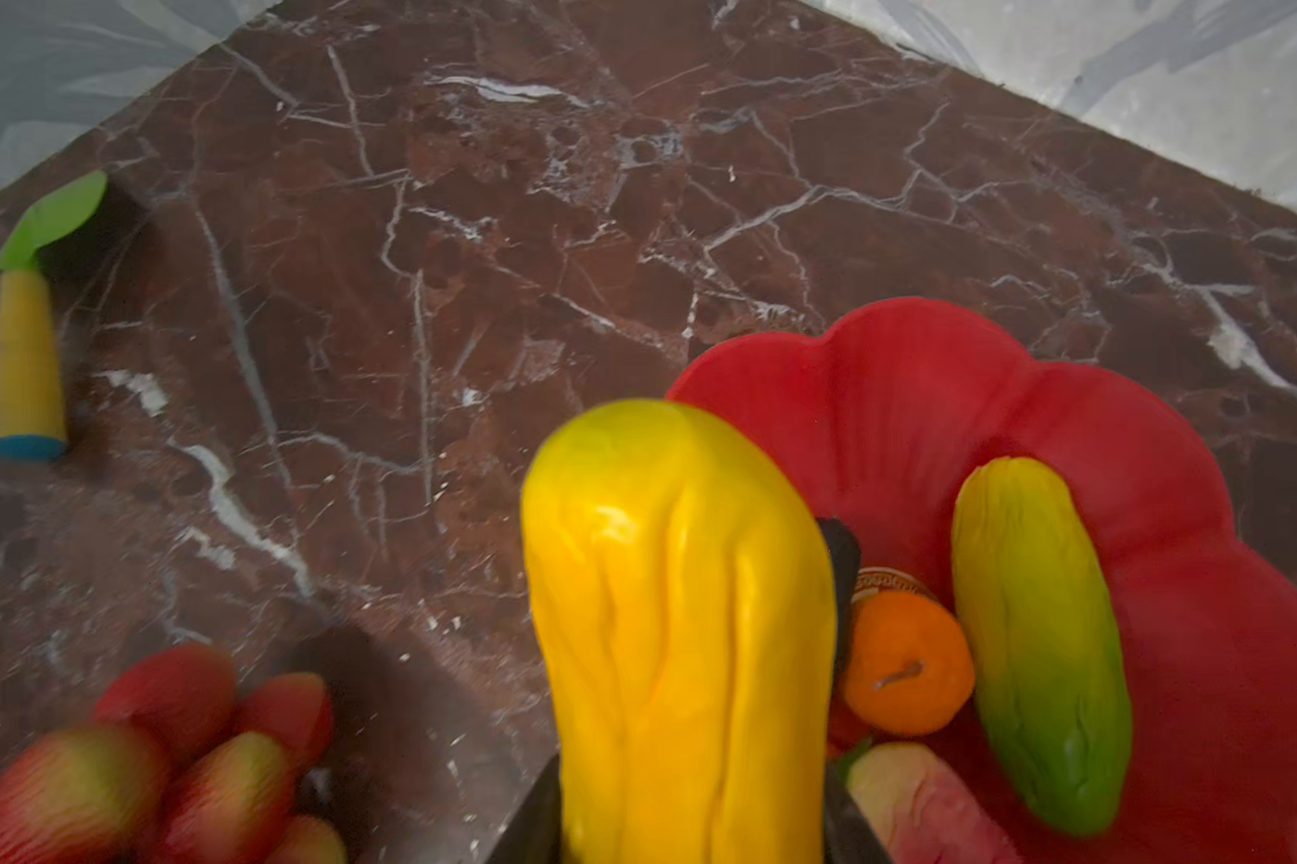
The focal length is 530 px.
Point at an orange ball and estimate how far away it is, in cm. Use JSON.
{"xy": [911, 679], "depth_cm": 19.0}
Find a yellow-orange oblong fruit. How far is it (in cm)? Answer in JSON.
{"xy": [680, 583], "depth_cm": 6.4}
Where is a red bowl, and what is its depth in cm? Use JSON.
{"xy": [880, 407], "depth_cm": 24.1}
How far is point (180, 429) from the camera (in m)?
0.29
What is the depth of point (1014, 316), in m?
0.28
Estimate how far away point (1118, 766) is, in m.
0.18
